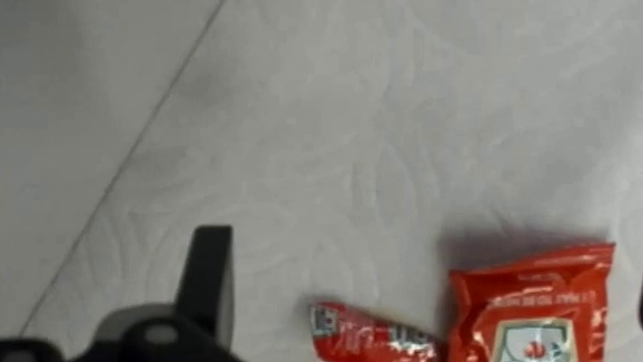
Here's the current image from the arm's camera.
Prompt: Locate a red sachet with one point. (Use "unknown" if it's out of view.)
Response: [537, 351]

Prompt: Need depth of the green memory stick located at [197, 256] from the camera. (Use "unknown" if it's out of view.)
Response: unknown

